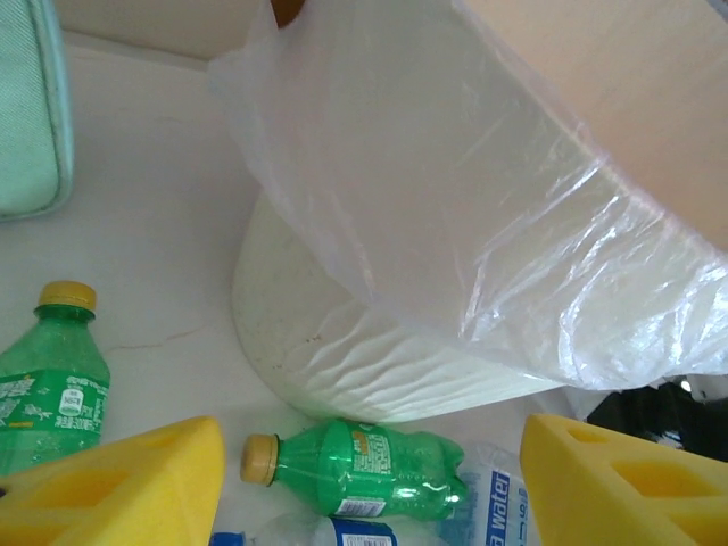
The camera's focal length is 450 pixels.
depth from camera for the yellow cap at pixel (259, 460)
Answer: 0.279 m
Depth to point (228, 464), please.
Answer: 0.309 m
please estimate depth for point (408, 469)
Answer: 0.306 m
